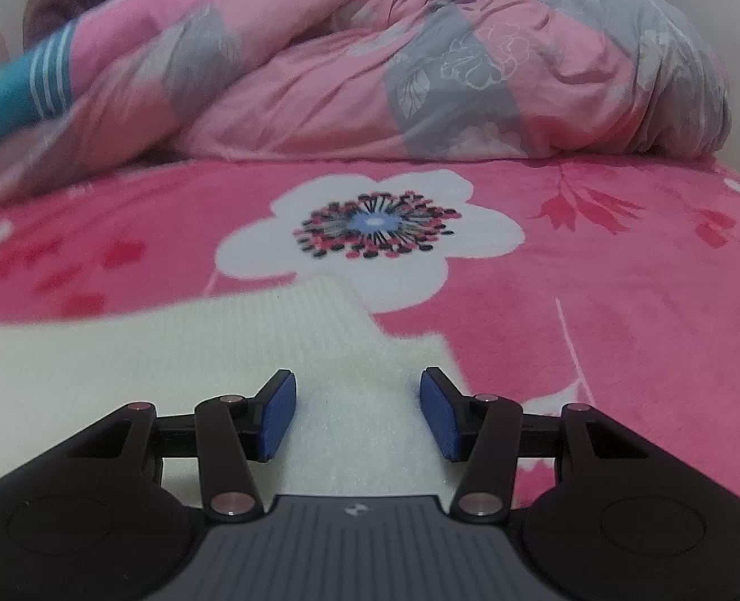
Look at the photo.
Query: Which object lies further away from the lens, the spot at pixel 479,153 or the spot at pixel 380,221?
Result: The spot at pixel 479,153 is further.
Query: From the camera's viewpoint, is the spot at pixel 648,258 closer in than the spot at pixel 146,153?
Result: yes
Query: What is the distance between the camera and the spot at pixel 79,257?
Result: It's 33.6cm away.
Query: Hey, which is nearer the camera, the spot at pixel 601,295 or the spot at pixel 340,204?
Result: The nearer one is the spot at pixel 601,295.
Query: Measure the straight-line distance from the spot at pixel 648,258 to the spot at pixel 601,295.
Result: Around 8.8cm.
Query: Distance of the spot at pixel 79,257 relative to the spot at pixel 146,153?
Result: Around 31.7cm, point to point.
Query: Calculate the distance from the spot at pixel 340,204 to the spot at pixel 479,153.
Result: approx 18.2cm
